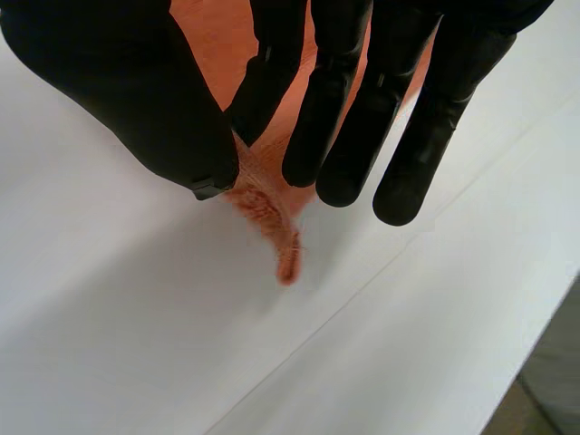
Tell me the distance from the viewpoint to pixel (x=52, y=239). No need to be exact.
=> Roughly 188 mm
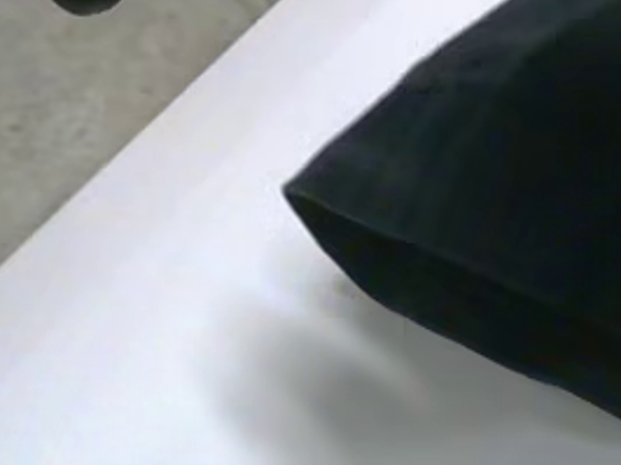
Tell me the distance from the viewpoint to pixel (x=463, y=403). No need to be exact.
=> Roughly 180 mm
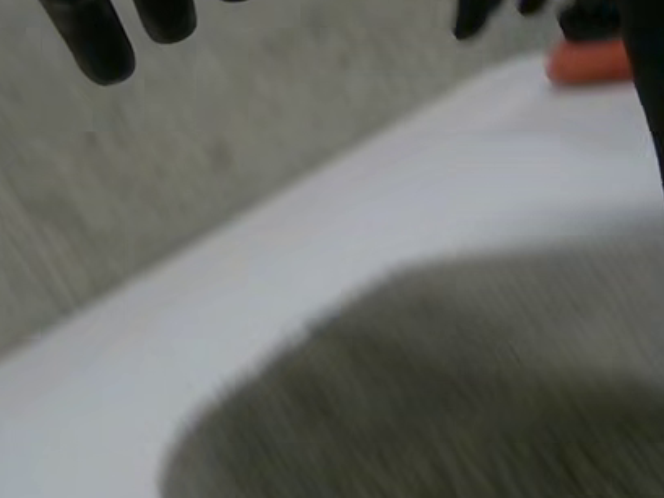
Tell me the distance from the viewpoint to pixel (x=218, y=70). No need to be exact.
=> Roughly 704 mm
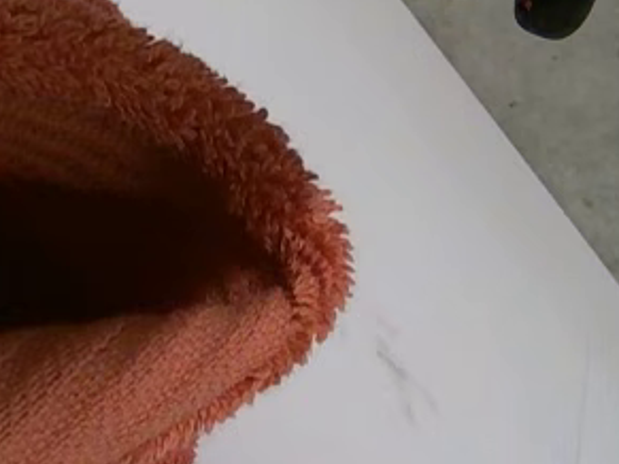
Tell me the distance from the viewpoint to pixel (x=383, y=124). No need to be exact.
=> Roughly 468 mm
